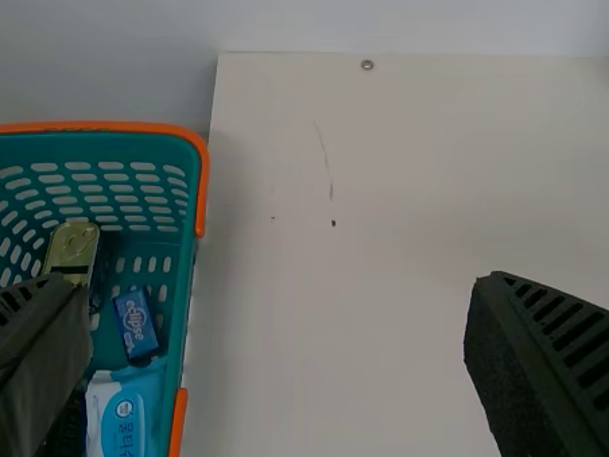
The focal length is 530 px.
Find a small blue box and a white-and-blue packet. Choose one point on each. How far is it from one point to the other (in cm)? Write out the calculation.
Small blue box: at (135, 324), depth ≈ 57.2 cm
White-and-blue packet: at (123, 438), depth ≈ 48.9 cm
Difference in the image plane ≈ 9.6 cm
Depth difference = 57.2 − 48.9 = 8.3 cm
Distance = √(difference in the image plane² + depth difference²) = √(9.6² + 8.3²) = 12.7 cm
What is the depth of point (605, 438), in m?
0.071
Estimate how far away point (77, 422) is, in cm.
51.8
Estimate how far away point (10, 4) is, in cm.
53.2
